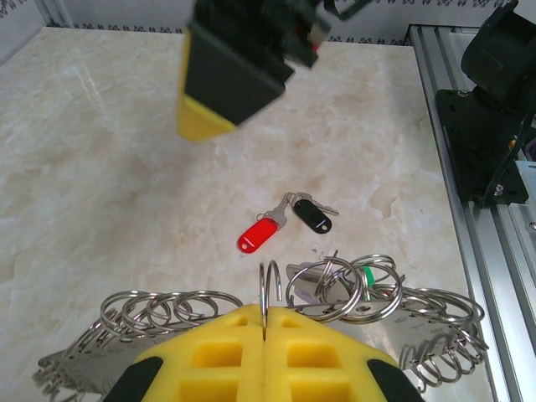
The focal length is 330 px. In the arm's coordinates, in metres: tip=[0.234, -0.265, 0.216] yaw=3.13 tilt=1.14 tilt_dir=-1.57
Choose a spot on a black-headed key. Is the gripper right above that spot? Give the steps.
Black-headed key: at (312, 216)
Where the gripper would land: below the image
Offset right in the image ≈ 0.046 m
Offset up in the image ≈ 0.181 m
Image right, in the arm's axes = (cos(yaw), sin(yaw)) = (cos(3.13), sin(3.13)) = (-1.000, 0.012)
Image up, in the arm's axes = (-sin(yaw), cos(yaw)) = (-0.012, -1.000)
Move = offset right × image right + offset up × image up = 0.046 × (-1.000, 0.012) + 0.181 × (-0.012, -1.000) = (-0.048, -0.180) m
Goal = tip + move = (0.234, -0.265) + (-0.048, -0.180) = (0.186, -0.445) m
Distance to move = √((-0.048)² + (-0.180)²) = 0.186 m
Lined up (within 0.02 m)? 0.186 ≥ 0.02, so no
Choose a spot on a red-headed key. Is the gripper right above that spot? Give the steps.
Red-headed key: at (257, 235)
Where the gripper would land: below the image
Offset right in the image ≈ -0.014 m
Offset up in the image ≈ 0.156 m
Image right, in the arm's axes = (cos(yaw), sin(yaw)) = (cos(3.13), sin(3.13)) = (-1.000, 0.012)
Image up, in the arm's axes = (-sin(yaw), cos(yaw)) = (-0.012, -1.000)
Move = offset right × image right + offset up × image up = -0.014 × (-1.000, 0.012) + 0.156 × (-0.012, -1.000) = (0.012, -0.156) m
Goal = tip + move = (0.234, -0.265) + (0.012, -0.156) = (0.246, -0.421) m
Distance to move = √(0.012² + (-0.156)²) = 0.156 m
Lined up (within 0.02 m)? 0.156 ≥ 0.02, so no
